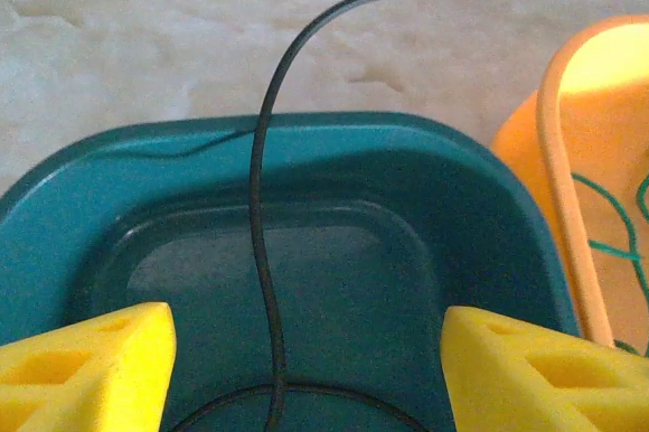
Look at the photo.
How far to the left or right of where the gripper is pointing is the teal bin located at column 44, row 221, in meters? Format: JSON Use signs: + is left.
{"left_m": 0.076}
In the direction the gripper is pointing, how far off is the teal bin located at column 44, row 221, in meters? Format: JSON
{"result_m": 0.036}
